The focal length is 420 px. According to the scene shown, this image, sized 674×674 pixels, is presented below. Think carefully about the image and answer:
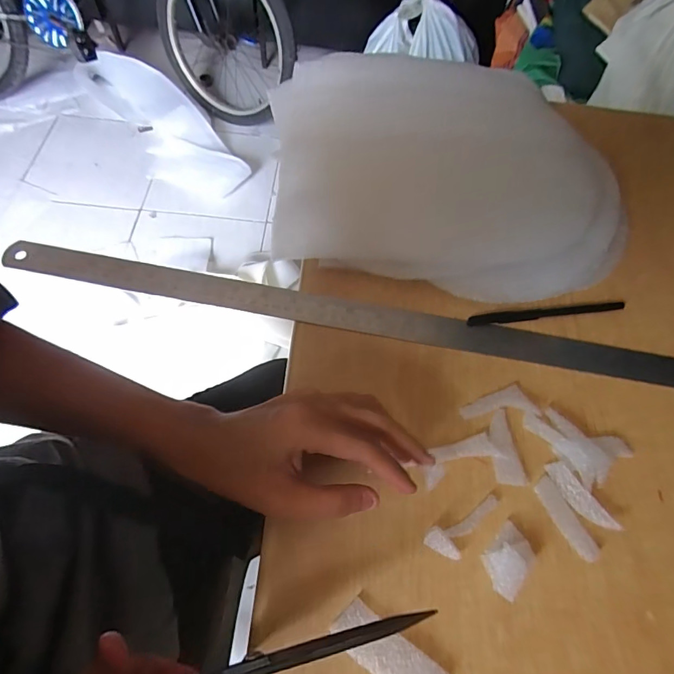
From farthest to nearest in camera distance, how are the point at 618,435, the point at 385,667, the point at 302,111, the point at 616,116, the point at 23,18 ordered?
the point at 23,18
the point at 616,116
the point at 302,111
the point at 618,435
the point at 385,667

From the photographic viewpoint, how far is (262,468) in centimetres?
24.6

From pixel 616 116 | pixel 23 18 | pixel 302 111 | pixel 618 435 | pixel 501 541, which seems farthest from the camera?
pixel 23 18

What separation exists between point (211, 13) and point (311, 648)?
1735 millimetres

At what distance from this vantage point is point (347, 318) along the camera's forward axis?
0.362 metres

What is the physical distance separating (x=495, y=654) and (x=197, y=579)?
0.310 metres

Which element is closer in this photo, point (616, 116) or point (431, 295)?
point (431, 295)

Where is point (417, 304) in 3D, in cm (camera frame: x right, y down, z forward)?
(7.1, -2.8, 36.8)

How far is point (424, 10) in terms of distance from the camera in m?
1.182

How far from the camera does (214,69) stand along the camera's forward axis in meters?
1.553

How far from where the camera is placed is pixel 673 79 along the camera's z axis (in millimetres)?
880

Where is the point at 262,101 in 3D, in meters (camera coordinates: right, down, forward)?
(-0.259, -0.825, 1.468)

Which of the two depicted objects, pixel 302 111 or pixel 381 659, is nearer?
pixel 381 659

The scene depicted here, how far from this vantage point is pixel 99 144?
145.5 cm

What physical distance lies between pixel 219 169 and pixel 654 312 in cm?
131.8

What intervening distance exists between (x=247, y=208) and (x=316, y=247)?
3.584ft

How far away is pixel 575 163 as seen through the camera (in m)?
0.414

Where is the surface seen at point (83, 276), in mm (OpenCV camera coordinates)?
(-217, -52, 359)

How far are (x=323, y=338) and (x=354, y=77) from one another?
30.3cm

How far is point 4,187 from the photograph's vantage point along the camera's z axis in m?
1.342

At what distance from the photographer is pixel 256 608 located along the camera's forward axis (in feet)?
0.876

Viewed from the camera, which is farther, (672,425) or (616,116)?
(616,116)

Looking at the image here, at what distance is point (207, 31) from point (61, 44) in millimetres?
458
